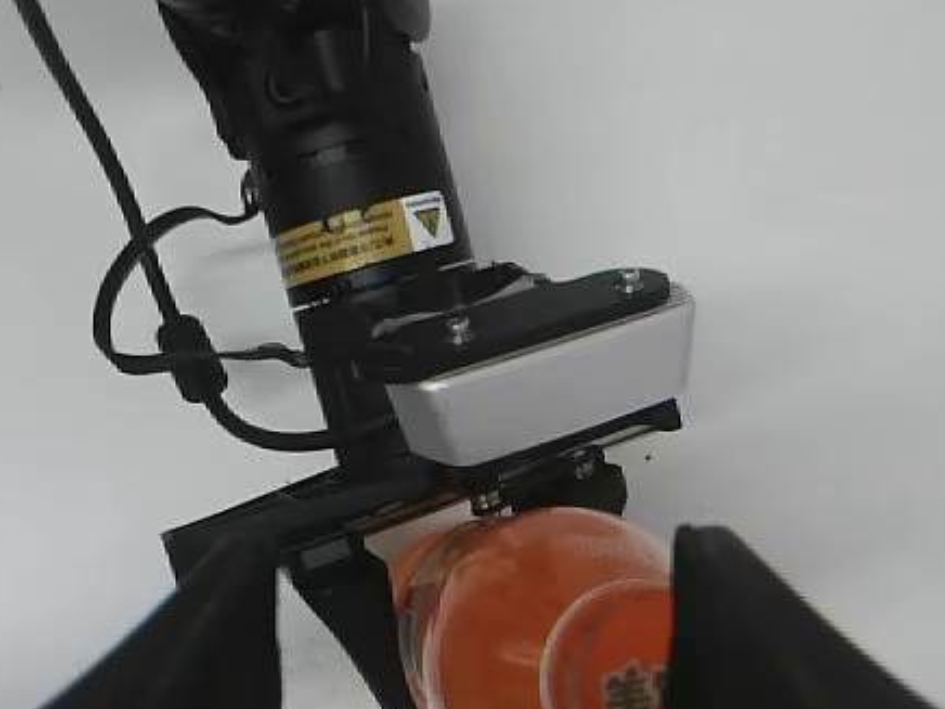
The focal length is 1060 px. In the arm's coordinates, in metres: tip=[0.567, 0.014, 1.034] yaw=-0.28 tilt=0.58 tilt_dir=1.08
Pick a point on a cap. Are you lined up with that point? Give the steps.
Cap: at (610, 666)
Where the gripper would land: (394, 581)
Offset right in the picture ≈ 0.021 m
Offset up in the picture ≈ -0.008 m
Picture right, in the arm's axes = (cos(yaw), sin(yaw)) = (cos(-0.28), sin(-0.28)) = (0.961, -0.276)
Picture up, in the arm's axes = (-sin(yaw), cos(yaw)) = (0.276, 0.961)
Move = offset right × picture right + offset up × picture up = 0.021 × (0.961, -0.276) + (-0.008) × (0.276, 0.961) = (0.018, -0.013) m
Target = tip + move = (0.567, 0.014) + (0.018, -0.013) = (0.585, 0.001) m
Length of the move = √(0.018² + (-0.013)²) = 0.022 m
Lined up (within 0.02 m)? 0.022 ≥ 0.02, so no
